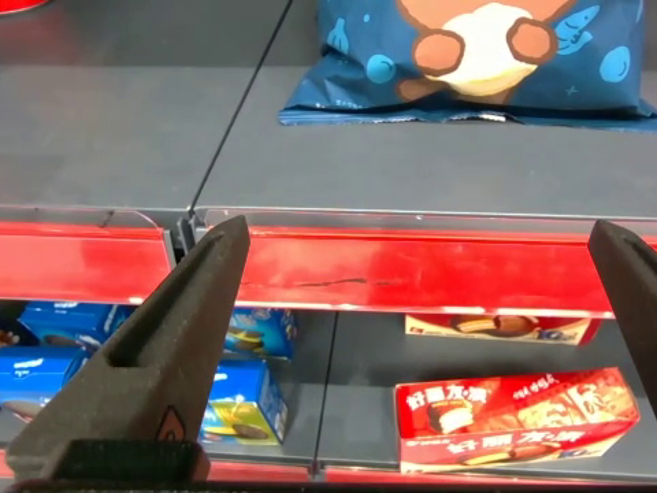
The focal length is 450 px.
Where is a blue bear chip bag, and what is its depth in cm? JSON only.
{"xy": [430, 60], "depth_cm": 22.1}
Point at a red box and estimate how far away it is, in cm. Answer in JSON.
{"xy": [546, 416], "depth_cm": 45.4}
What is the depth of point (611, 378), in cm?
47.6
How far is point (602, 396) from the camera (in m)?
0.47
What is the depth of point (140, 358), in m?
0.08
